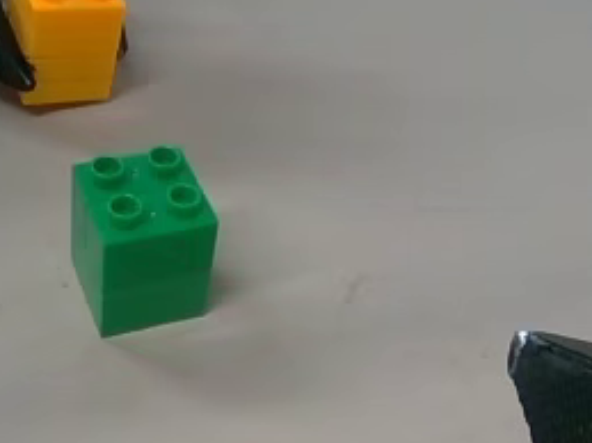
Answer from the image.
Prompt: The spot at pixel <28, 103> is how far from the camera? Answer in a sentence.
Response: It's about 291 millimetres away.

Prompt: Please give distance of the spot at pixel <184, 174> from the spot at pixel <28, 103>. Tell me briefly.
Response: Roughly 85 millimetres in a straight line.

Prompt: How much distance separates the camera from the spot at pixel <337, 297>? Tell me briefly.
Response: Looks like 259 millimetres.

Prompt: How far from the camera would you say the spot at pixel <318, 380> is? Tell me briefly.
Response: 238 millimetres.

